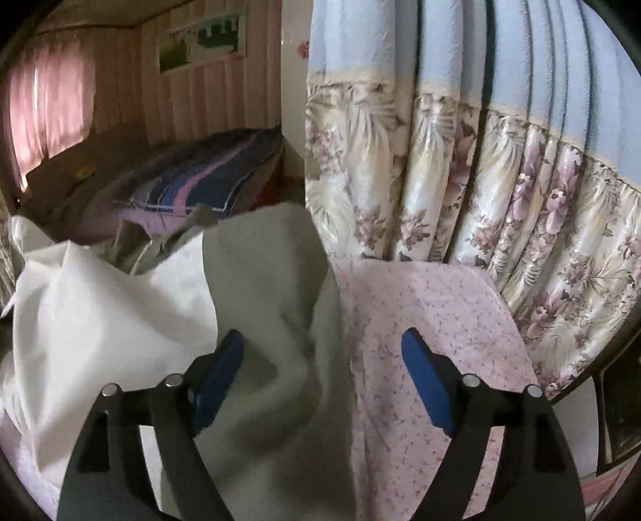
quick q: the spot at pixel (282, 164) farther from cam than the spot at pixel (139, 239)?
(A) No
(B) Yes
Answer: B
is the spot at pixel (381, 341) further away than 40 centimeters from cam
(A) Yes
(B) No
Answer: B
please estimate depth for the spot at pixel (116, 262)
(A) 130.2 centimeters
(B) 60.4 centimeters
(C) 28.0 centimeters
Answer: C
Under 10 centimeters from the camera, the spot at pixel (214, 384)?
(A) Yes
(B) No
Answer: A
What distance separates the spot at pixel (174, 177) from the camera?
(A) 585.5 centimeters
(B) 268.3 centimeters
(C) 122.9 centimeters
Answer: C
Length of the straight line joining the spot at pixel (116, 262) and the spot at pixel (365, 426)?
(A) 39.0 centimeters
(B) 25.9 centimeters
(C) 58.7 centimeters
Answer: A
In the actual world, the spot at pixel (214, 384) is how far from the spot at pixel (174, 177)?
(A) 153.9 centimeters
(B) 303.9 centimeters
Answer: A
Tell me the distance between the camera and the spot at pixel (365, 426).
(A) 7.6 centimeters
(B) 16.4 centimeters
Answer: B
